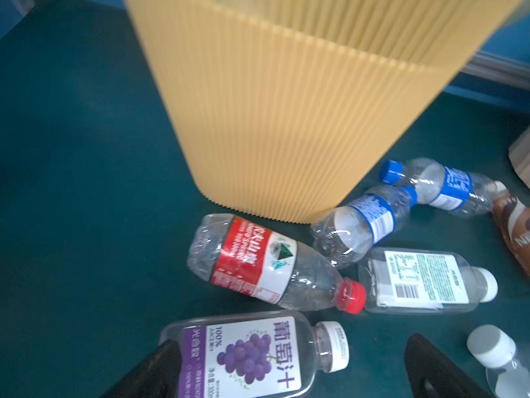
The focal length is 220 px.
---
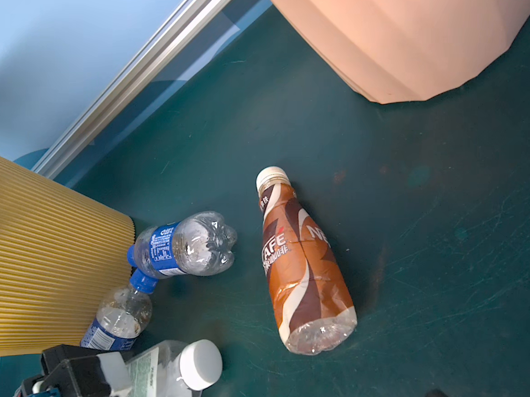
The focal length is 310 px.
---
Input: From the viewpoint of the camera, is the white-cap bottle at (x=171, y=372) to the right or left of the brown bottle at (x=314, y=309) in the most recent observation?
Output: Left
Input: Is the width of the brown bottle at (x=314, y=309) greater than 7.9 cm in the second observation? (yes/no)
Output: No
